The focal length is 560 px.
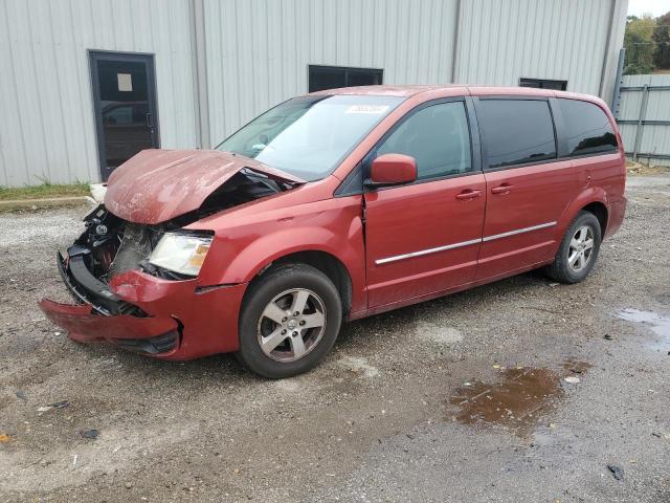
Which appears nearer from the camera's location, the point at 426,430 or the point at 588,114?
the point at 426,430

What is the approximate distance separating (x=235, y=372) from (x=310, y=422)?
0.75m

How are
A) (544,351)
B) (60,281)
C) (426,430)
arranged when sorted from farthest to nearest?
(60,281)
(544,351)
(426,430)

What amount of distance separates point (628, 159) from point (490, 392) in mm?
16472

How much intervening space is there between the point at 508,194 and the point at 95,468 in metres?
3.46

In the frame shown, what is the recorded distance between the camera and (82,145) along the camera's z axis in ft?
32.8

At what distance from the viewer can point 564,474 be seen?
8.88ft

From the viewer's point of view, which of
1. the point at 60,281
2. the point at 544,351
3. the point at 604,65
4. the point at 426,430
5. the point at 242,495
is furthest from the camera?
the point at 604,65

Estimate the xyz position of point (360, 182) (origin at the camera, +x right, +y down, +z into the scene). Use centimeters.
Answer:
(17, -45, 368)

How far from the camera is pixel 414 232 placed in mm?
3943

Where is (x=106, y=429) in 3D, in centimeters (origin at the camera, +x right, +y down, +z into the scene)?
(-123, 95, 299)

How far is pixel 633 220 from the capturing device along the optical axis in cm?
879

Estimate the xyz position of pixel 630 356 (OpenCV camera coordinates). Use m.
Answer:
(2.12, 0.75, 4.00)

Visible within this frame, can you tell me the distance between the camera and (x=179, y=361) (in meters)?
3.42

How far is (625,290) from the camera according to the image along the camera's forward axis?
17.7ft

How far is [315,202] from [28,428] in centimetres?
202

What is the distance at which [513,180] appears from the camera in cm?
451

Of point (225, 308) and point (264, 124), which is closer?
point (225, 308)

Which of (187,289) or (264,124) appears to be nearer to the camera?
(187,289)

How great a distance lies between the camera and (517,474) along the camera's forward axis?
8.88ft

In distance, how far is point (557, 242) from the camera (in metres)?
5.16

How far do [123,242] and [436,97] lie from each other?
245cm

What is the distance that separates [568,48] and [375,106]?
1410 cm
